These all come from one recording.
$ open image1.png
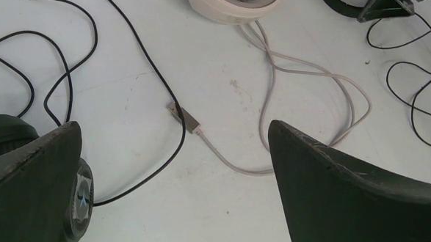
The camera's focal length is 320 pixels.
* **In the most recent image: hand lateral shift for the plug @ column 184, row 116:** 0.8 cm right
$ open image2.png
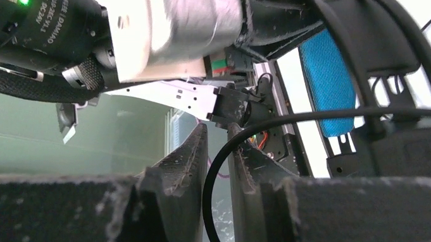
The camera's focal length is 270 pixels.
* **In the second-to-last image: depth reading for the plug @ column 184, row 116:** 41.8 cm
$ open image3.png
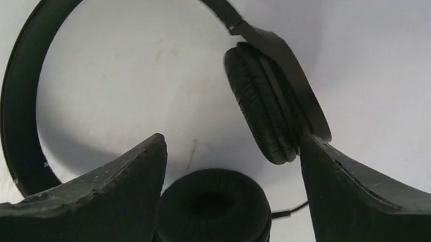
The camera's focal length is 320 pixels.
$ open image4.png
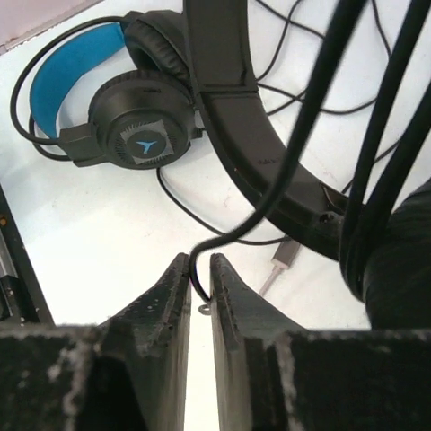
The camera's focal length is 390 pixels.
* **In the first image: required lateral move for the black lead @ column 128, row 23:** left
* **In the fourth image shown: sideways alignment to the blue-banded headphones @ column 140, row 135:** 5.3 cm left
